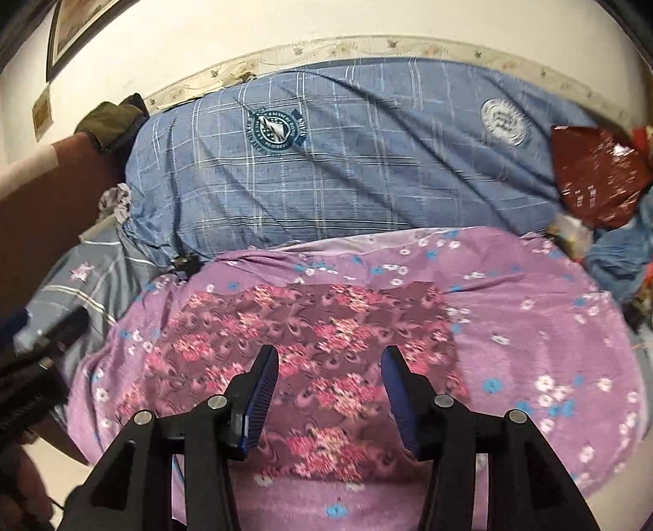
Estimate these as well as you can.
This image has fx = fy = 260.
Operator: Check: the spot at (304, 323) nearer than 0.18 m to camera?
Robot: No.
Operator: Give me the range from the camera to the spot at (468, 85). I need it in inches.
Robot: About 18 in from the camera.
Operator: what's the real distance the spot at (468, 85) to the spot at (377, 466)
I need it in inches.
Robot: approx 29 in
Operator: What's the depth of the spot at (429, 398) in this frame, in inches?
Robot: The spot at (429, 398) sits about 3 in away.
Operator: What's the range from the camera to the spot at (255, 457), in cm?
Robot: 22 cm from the camera.
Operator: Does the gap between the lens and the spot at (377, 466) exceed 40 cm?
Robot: No.
